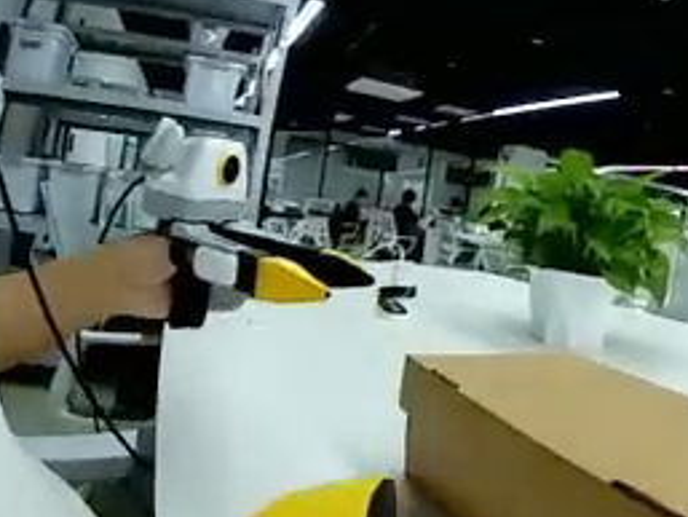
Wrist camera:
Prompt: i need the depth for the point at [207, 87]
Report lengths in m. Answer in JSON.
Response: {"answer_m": 2.51}

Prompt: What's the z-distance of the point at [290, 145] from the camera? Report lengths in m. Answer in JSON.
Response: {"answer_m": 6.15}

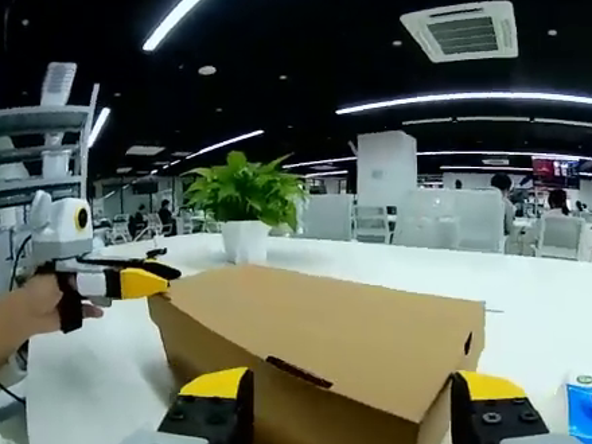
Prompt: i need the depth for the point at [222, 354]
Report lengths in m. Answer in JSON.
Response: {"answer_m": 0.16}

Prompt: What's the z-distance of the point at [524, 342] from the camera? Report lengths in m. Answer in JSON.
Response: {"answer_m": 0.24}

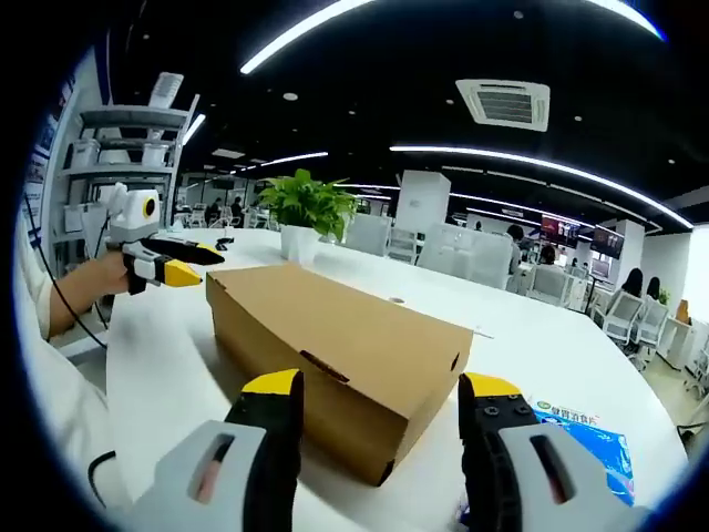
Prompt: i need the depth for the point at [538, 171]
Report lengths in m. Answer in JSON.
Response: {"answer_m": 3.37}

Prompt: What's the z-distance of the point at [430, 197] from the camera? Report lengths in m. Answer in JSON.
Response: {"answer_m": 5.53}

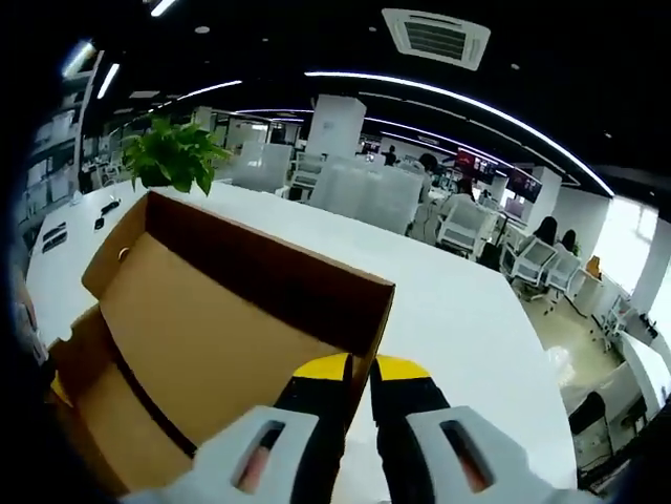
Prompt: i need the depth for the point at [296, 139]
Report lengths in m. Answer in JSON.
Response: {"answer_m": 4.70}

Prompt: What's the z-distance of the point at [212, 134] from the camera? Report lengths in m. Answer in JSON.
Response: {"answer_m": 0.48}

